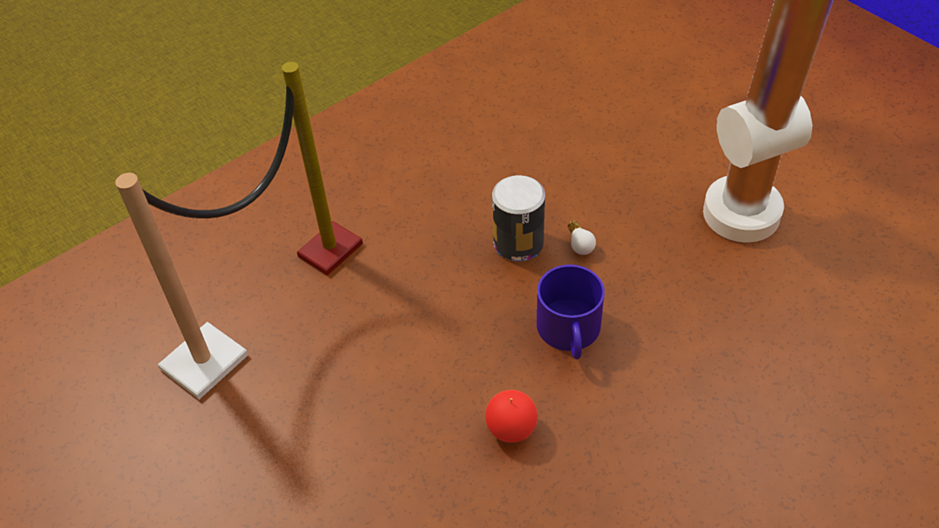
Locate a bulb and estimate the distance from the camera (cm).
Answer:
(581, 239), 142.9 cm

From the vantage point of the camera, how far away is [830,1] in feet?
3.788

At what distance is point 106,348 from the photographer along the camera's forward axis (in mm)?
1377

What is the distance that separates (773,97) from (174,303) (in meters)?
0.798

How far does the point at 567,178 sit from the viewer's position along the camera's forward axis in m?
1.555

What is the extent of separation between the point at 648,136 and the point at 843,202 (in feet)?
1.043

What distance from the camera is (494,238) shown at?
144.9 cm

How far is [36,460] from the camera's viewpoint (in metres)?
1.268

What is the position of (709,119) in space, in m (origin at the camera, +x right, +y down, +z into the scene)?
(0.393, -0.236, 1.628)

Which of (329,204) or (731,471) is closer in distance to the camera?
(731,471)

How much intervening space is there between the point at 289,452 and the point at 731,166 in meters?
0.724

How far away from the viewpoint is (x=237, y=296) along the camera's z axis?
4.684ft

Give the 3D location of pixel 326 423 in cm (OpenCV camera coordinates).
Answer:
(-18.6, 20.7, 128.8)

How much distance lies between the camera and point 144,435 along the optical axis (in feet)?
4.221

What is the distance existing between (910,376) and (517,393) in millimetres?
520

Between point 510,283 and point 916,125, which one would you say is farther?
point 916,125

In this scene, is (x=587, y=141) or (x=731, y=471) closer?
(x=731, y=471)

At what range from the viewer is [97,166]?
8.724 ft
